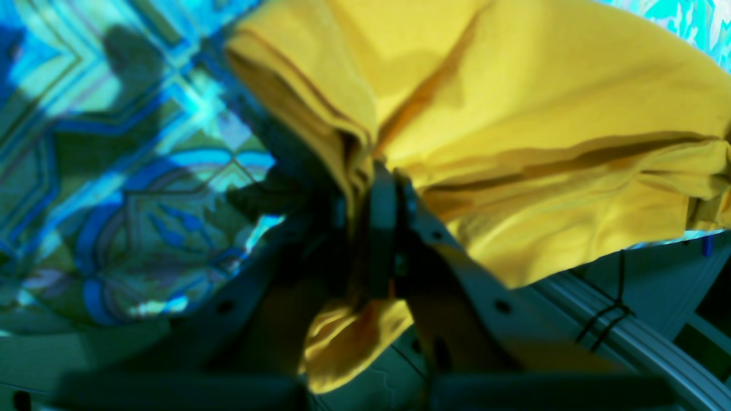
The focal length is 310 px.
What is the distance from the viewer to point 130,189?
94 millimetres

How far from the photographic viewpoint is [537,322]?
2.39 inches

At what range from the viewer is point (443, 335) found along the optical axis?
7.7 cm

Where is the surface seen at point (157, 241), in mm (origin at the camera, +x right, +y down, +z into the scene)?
(-72, 11, 103)

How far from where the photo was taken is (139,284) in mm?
106

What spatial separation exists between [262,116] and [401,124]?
0.049 meters

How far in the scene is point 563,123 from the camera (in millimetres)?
160

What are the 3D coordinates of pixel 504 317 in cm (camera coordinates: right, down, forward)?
(2.6, 2.1, 6.1)

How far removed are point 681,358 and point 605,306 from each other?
2.63 inches

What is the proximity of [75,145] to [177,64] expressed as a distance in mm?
35

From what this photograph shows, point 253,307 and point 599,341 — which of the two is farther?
point 599,341

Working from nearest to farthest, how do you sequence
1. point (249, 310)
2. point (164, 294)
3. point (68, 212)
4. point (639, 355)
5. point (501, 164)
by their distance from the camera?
point (249, 310) < point (68, 212) < point (164, 294) < point (501, 164) < point (639, 355)

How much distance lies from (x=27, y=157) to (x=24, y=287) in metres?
0.041

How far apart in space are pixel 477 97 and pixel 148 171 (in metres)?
0.118

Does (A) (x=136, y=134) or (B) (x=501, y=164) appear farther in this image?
(B) (x=501, y=164)

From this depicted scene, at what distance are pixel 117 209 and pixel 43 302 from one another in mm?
38

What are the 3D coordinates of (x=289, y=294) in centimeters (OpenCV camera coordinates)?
(-2.1, 2.2, 7.9)

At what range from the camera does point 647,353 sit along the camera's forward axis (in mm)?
279

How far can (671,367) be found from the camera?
266 millimetres

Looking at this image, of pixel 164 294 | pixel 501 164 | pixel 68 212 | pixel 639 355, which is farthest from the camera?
pixel 639 355

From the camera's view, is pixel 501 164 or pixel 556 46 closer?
pixel 556 46

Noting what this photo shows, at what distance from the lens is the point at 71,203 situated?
0.290 ft

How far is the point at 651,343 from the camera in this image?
28.5cm
